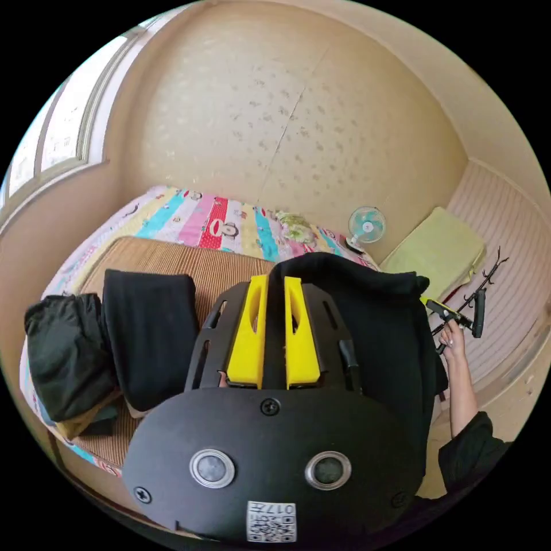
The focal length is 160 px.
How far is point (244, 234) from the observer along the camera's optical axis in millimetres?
959

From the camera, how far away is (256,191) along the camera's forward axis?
1.324 meters

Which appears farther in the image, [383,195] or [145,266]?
[383,195]

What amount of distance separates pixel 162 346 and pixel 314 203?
1610 mm

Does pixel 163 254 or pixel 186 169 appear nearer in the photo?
pixel 163 254

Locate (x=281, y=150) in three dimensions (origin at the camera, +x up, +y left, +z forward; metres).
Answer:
(1.086, -0.038, 1.093)

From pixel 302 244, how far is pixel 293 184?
0.617 metres

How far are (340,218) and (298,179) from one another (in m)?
0.626

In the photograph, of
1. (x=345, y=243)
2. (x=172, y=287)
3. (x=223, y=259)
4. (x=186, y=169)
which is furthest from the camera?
(x=345, y=243)

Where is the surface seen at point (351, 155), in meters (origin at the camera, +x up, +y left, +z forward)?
(1.160, -0.694, 1.147)

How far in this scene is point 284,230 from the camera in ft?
4.022

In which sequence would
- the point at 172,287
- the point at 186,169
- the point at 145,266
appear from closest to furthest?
the point at 172,287, the point at 145,266, the point at 186,169

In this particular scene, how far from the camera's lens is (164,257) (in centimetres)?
58.8

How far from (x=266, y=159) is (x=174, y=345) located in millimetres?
1439

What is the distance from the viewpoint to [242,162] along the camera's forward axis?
112.6 centimetres

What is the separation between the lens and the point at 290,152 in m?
1.116

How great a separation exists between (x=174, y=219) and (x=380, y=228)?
66.67 inches

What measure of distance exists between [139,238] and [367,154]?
6.254 ft

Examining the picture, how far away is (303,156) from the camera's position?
1.146m

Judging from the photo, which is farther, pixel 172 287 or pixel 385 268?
pixel 385 268

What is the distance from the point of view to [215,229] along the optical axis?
0.887m

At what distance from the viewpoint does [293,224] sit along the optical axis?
4.179ft

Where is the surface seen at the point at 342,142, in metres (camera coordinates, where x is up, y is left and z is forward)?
(1.227, -0.582, 1.058)
